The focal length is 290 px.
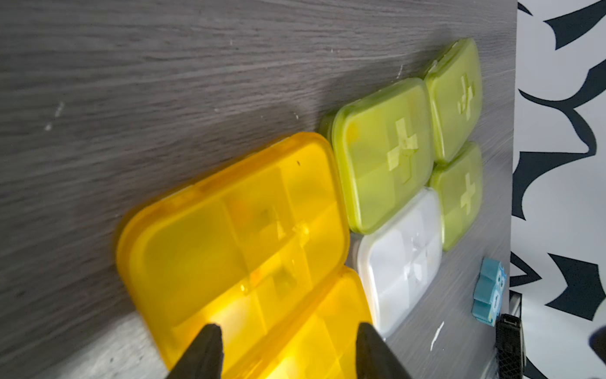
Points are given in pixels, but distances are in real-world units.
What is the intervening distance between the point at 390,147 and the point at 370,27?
73 mm

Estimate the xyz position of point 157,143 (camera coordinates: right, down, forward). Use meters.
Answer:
(-0.052, -0.016, 0.100)

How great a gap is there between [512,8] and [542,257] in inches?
15.60

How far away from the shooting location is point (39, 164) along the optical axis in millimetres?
77

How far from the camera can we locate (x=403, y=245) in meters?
0.20

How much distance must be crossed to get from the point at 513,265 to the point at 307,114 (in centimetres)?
61.5

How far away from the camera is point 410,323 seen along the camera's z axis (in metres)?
0.27

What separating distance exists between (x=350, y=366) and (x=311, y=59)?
0.14 m

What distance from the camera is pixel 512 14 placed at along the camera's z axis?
0.42 metres

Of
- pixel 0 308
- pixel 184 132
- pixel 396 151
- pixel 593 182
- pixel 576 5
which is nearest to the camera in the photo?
pixel 0 308

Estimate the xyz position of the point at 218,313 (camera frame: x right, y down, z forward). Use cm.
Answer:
(-3.0, 4.0, 10.1)

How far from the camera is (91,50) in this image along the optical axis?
0.08m

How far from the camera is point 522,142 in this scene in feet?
1.68

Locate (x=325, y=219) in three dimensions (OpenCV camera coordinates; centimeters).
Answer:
(1.0, 1.2, 13.6)

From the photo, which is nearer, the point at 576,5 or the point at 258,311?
the point at 258,311

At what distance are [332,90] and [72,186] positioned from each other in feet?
0.42

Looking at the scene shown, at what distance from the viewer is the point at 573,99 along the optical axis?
17.97 inches

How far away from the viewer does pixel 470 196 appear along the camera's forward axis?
0.895ft

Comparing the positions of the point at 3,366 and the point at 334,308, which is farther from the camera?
the point at 334,308

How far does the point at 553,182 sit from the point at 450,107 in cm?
40.9

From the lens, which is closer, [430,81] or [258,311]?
[258,311]

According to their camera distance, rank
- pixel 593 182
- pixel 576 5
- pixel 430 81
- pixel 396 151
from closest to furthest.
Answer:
1. pixel 396 151
2. pixel 430 81
3. pixel 576 5
4. pixel 593 182

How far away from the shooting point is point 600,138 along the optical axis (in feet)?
1.49
